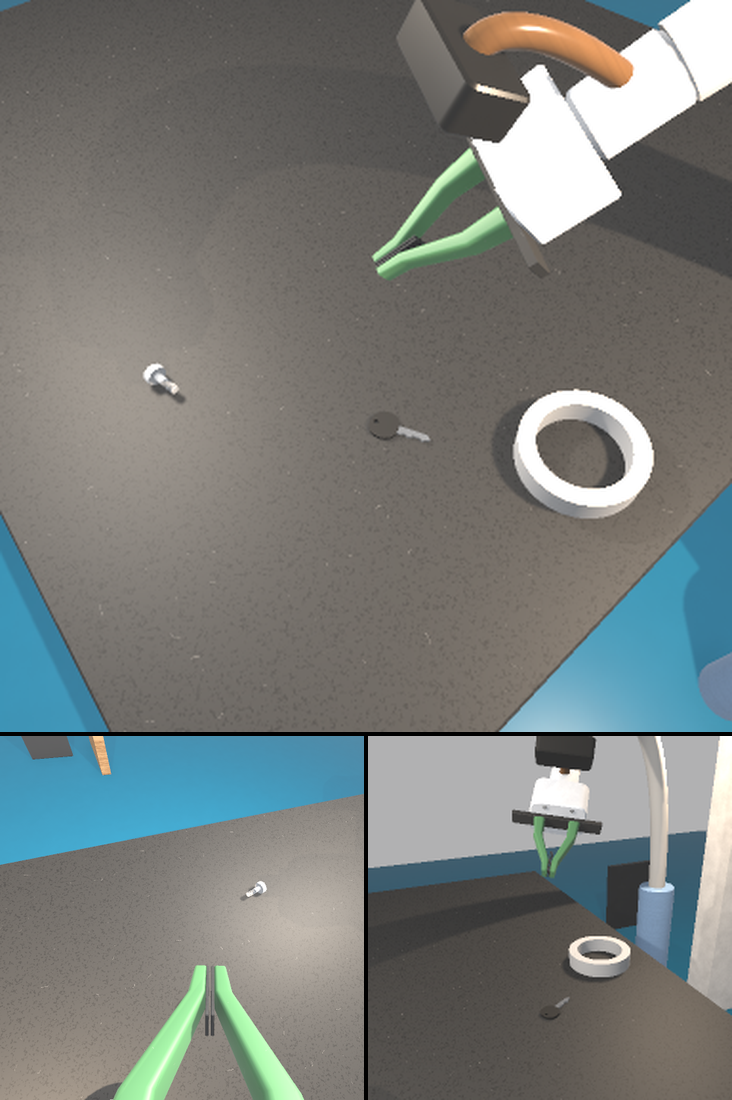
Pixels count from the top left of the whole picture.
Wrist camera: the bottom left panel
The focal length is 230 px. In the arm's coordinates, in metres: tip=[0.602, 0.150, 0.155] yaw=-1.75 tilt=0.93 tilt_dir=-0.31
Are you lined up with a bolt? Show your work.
Bolt: at (258, 888)
Going straight down, the gripper lands at: (184, 1009)
Offset right in the picture: about 0.108 m
Offset up in the picture: about 0.184 m
Picture right, in the arm's axes = (cos(yaw), sin(yaw)) = (cos(-1.75), sin(-1.75)) = (-0.178, -0.984)
Picture up, in the arm's axes = (-sin(yaw), cos(yaw)) = (0.984, -0.178)
Move = offset right * picture right + offset up * picture up = 0.108 * (-0.178, -0.984) + 0.184 * (0.984, -0.178) = (0.162, -0.139) m
Goal = tip + move = (0.602, 0.150) + (0.162, -0.139) = (0.764, 0.011) m
Distance to move = sqrt(0.162^2 + (-0.139)^2) = 0.213 m
Lined up (within 0.02 m)? 0.213 >= 0.02, so no
